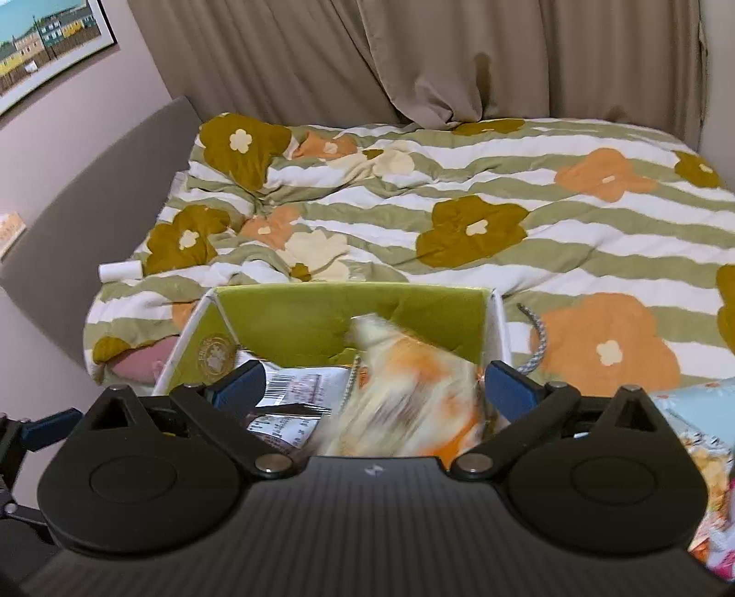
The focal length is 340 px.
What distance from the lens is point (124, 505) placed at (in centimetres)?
3.6

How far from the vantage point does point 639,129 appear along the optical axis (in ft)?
2.703

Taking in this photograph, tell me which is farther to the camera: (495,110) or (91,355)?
(495,110)

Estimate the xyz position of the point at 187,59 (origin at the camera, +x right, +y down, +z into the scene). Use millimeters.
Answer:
(-783, -953, 1057)

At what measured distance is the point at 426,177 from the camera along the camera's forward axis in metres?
0.873

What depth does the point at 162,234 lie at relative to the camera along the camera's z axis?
0.877 metres

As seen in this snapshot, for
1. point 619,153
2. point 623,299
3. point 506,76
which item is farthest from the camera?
point 506,76

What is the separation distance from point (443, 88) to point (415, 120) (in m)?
0.176

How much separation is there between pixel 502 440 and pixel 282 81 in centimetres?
143.1

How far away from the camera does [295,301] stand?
0.281 meters

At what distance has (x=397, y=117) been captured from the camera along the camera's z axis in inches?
46.91

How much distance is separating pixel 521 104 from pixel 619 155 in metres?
0.436

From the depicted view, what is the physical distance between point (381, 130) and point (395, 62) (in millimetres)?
269

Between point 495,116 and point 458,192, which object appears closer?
point 458,192

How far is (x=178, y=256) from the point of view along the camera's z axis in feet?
2.731

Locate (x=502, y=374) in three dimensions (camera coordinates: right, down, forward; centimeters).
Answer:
(4.7, 3.3, 11.5)

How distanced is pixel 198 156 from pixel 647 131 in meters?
1.553

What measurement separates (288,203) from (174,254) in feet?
1.203

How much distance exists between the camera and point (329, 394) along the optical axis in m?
0.260

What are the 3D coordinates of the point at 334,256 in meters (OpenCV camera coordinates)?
(-0.081, -0.060, 0.736)

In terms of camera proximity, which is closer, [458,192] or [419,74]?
[458,192]

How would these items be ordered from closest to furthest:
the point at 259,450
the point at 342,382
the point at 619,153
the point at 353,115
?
the point at 259,450 → the point at 342,382 → the point at 619,153 → the point at 353,115

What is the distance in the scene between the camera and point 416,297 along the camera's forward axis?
0.818 feet
